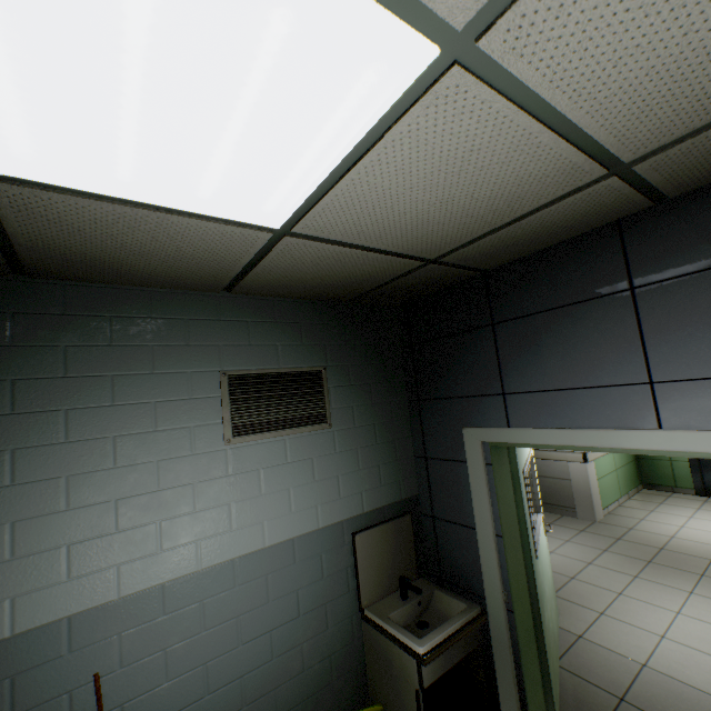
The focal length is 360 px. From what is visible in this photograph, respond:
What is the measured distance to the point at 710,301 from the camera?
1.60 metres

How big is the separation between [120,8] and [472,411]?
2599 millimetres

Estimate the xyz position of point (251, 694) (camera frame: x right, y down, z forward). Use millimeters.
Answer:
(-621, 2029, 2125)

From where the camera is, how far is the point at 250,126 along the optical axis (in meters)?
0.99

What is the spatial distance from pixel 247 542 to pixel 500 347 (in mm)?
2096

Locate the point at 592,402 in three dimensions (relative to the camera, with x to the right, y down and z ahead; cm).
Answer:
(133, 26, 200)

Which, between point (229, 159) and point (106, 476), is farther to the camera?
point (106, 476)

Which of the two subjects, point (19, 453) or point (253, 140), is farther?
point (19, 453)

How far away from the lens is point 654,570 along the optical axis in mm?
4375

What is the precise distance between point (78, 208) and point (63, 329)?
2.93 ft

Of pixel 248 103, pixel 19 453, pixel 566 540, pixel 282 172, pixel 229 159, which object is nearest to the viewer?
pixel 248 103

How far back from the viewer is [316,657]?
238 centimetres

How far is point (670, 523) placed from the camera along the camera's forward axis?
220 inches

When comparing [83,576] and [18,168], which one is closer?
[18,168]

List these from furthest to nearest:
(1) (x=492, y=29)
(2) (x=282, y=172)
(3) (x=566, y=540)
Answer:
(3) (x=566, y=540) > (2) (x=282, y=172) > (1) (x=492, y=29)

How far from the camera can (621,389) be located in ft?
6.18

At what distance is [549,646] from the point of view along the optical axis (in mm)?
2721

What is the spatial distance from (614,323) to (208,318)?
2.38 meters

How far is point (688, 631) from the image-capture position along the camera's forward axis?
3.33 meters

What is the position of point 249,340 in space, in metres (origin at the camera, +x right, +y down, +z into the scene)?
(-0.73, -0.10, 2.45)

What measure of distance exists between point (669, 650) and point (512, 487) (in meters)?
2.36

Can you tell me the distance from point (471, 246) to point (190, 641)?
2.73 metres

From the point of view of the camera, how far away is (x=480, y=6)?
740 mm
